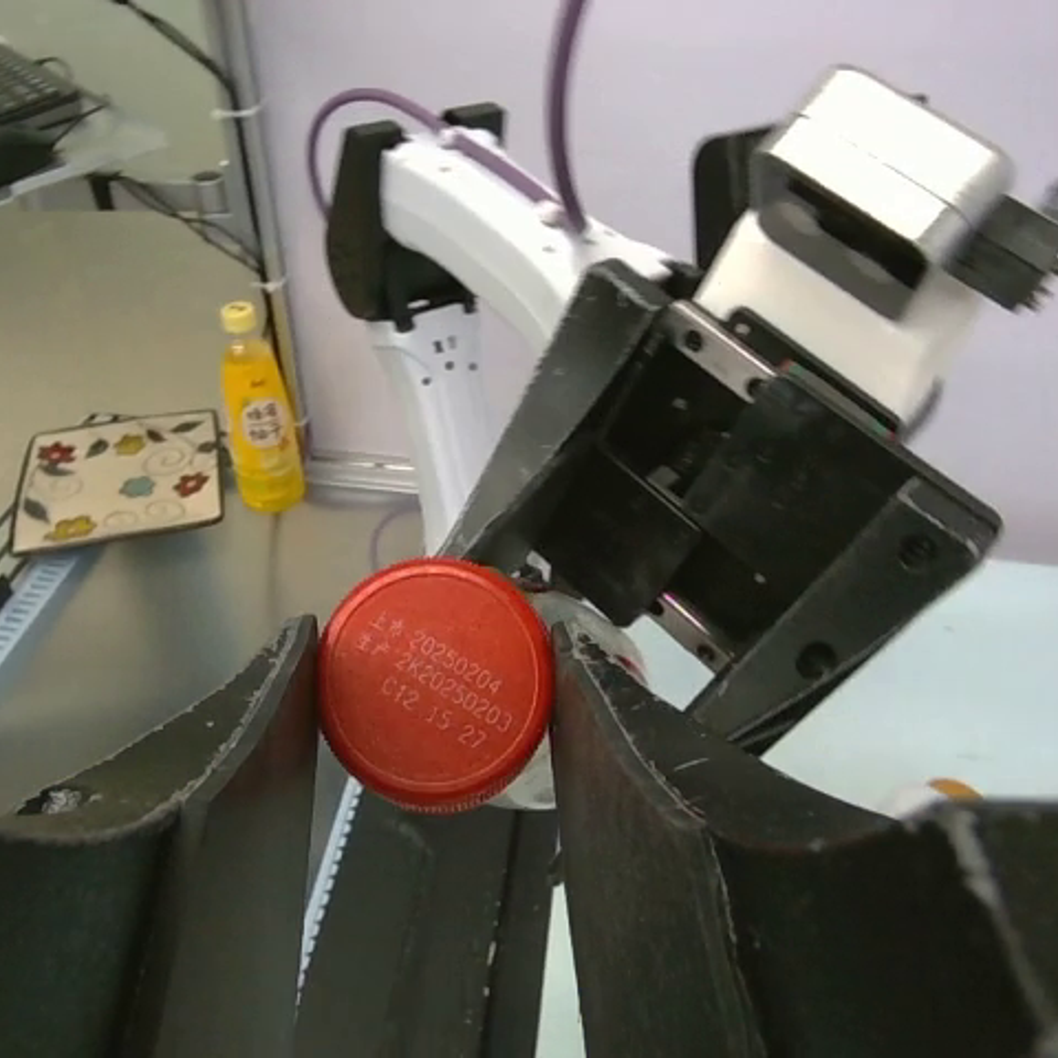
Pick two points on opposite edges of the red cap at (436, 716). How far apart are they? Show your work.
Physical span ≈ 4.0 cm
Endpoints: (436, 558), (436, 810)
Span in the image = 810 - 558 = 252 px
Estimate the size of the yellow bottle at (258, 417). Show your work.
Physical span ≈ 21.9 cm
Endpoints: (237, 302), (277, 512)
Span in the image = √((277 - 237)² + (512 - 302)²) = 214 px
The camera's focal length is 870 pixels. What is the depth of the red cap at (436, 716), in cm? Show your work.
Distance = focal length · physical span / span in the image = 870 · 4.0 / 252 = 13.8 cm
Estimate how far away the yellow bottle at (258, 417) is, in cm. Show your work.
Distance = focal length · physical span / span in the image = 870 · 21.9 / 214 = 89.0 cm
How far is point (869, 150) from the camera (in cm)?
17.4
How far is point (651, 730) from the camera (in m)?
0.092
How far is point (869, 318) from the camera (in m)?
0.206
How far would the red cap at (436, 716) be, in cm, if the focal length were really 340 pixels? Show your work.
Distance = focal length · physical span / span in the image = 340 · 4.0 / 252 = 5.4 cm
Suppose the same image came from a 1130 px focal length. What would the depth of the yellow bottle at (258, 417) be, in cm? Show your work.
Distance = focal length · physical span / span in the image = 1130 · 21.9 / 214 = 115.6 cm
